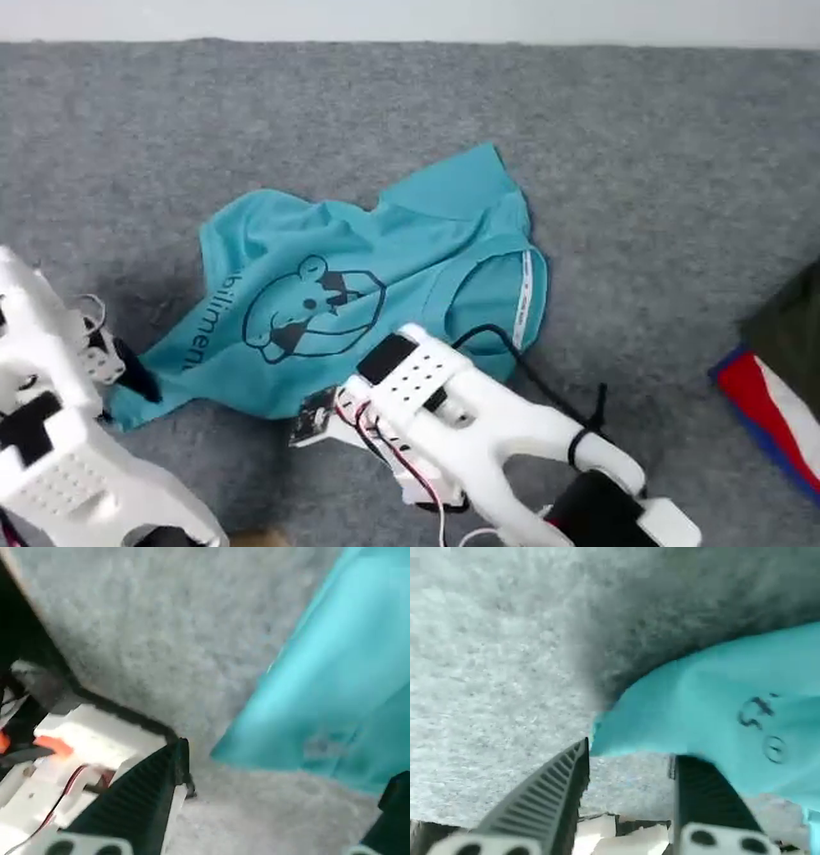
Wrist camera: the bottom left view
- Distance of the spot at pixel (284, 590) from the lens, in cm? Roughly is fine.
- approximately 9 centimeters
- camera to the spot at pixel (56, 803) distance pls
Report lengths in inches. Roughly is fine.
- approximately 7 inches
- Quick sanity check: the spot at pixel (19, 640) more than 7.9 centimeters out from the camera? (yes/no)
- yes
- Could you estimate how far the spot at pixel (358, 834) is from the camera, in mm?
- approximately 198 millimeters
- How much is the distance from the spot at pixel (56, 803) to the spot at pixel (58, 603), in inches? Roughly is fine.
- approximately 4 inches
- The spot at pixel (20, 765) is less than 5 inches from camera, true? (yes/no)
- no
